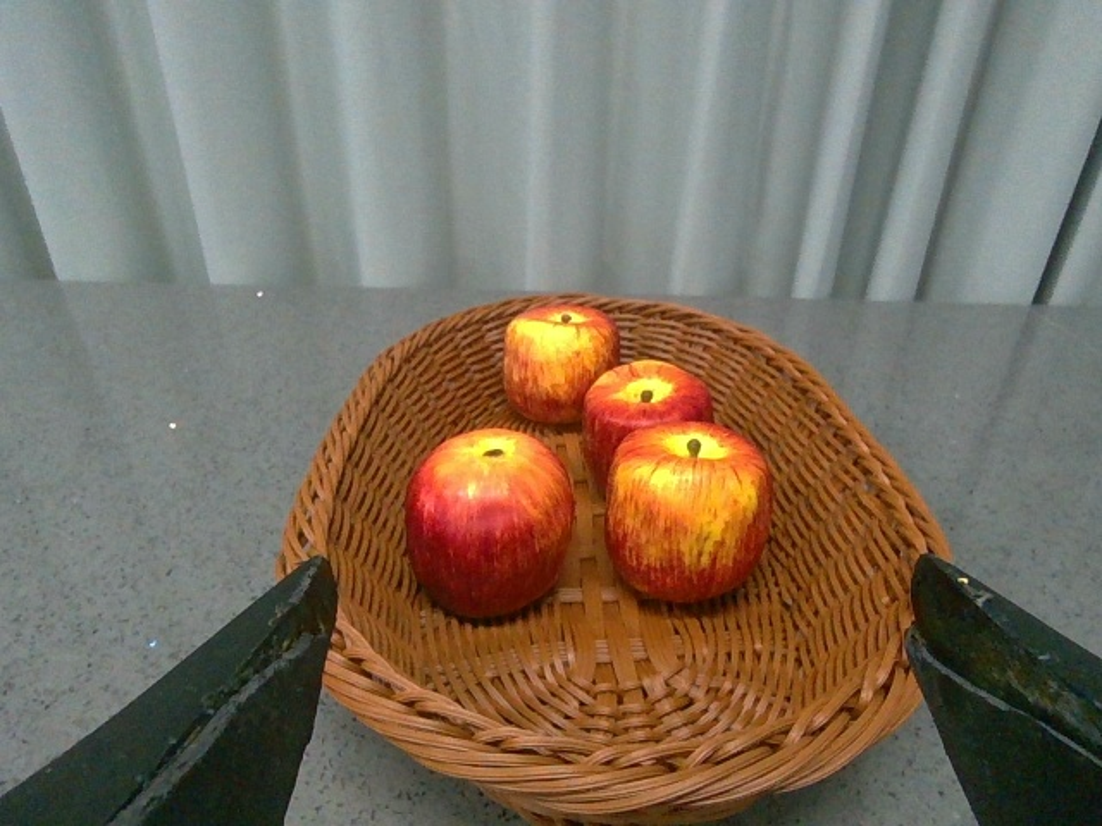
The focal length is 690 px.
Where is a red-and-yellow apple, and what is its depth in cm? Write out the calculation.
Location: (491, 494)
Edges: (489, 429), (489, 615)
Size in the image = 615 - 429 = 186 px
Physical size: about 7.4 cm
Depth = focal length * physical size / size in the image = 690 * 7.4 / 186 = 27.5 cm
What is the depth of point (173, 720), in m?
0.07
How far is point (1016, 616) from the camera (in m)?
0.08
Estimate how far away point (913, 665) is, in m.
0.10
